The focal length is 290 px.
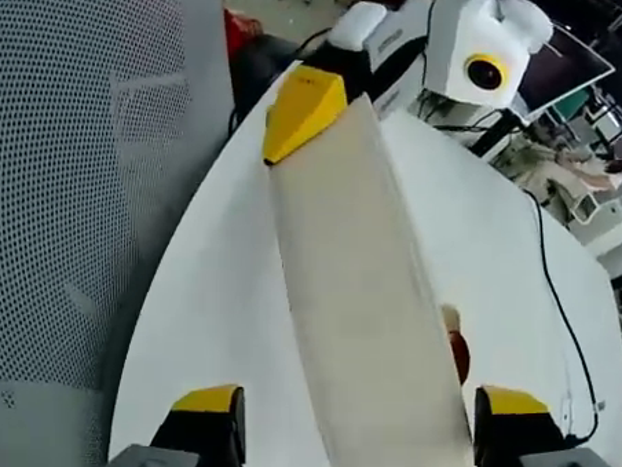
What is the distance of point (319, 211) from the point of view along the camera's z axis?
0.387 ft

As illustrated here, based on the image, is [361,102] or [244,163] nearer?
[361,102]

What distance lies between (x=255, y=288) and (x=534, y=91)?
0.64 meters

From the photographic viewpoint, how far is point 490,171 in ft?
1.65

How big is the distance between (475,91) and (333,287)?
0.15 m

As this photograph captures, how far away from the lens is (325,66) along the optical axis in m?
0.12

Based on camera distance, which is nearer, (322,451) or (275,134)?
(275,134)

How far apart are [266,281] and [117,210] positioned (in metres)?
0.14

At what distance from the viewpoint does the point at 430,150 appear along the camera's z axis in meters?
0.44

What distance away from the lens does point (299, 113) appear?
0.408 feet

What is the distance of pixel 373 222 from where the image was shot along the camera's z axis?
108 mm

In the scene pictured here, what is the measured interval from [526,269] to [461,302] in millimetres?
205

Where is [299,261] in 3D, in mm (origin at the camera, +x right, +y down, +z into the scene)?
(-5, 11, 114)

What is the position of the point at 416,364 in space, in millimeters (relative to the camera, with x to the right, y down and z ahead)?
(33, 42, 82)

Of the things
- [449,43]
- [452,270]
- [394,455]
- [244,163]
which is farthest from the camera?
[452,270]

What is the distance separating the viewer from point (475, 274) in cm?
33.3

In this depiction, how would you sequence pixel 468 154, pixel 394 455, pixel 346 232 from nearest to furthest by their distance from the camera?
pixel 394 455 → pixel 346 232 → pixel 468 154

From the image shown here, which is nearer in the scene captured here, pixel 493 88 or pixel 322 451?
pixel 493 88

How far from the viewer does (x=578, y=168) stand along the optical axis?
1511 millimetres

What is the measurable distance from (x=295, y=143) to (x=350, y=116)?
1.16 inches

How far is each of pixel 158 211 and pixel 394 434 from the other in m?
0.25

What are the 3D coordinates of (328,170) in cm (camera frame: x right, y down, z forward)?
(0.7, -2.7, 12.4)

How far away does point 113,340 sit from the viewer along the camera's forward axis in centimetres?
19.1
